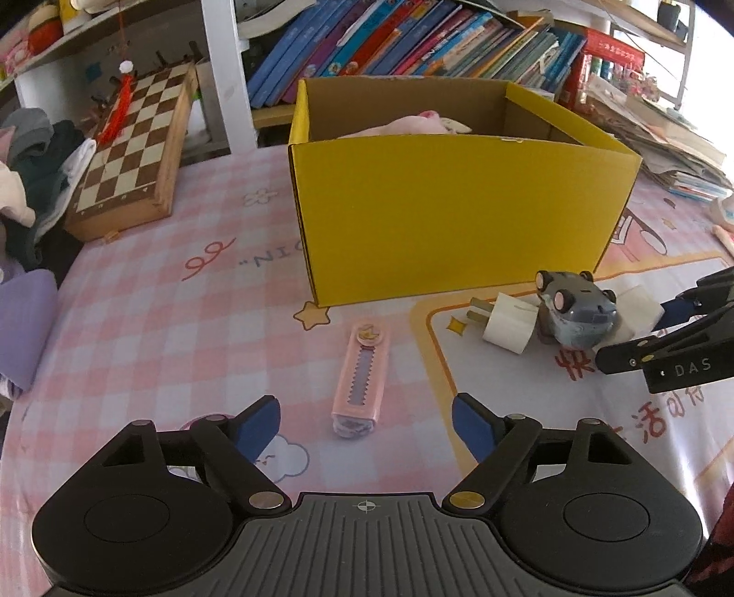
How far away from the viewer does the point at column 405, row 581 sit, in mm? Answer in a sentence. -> The estimated depth of the point at column 405, row 581 from the camera is 41 millimetres.
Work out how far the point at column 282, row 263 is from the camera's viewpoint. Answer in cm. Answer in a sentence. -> From where the picture was taken, the point at column 282, row 263 is about 26.8 centimetres away.
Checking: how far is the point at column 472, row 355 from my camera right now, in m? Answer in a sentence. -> The distance from the camera to the point at column 472, row 355 is 0.207 metres.
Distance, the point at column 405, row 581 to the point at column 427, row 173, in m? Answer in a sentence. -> The segment joining the point at column 405, row 581 and the point at column 427, row 173 has a length of 0.171 metres.
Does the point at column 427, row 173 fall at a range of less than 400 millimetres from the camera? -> yes
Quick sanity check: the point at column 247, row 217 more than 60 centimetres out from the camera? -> no
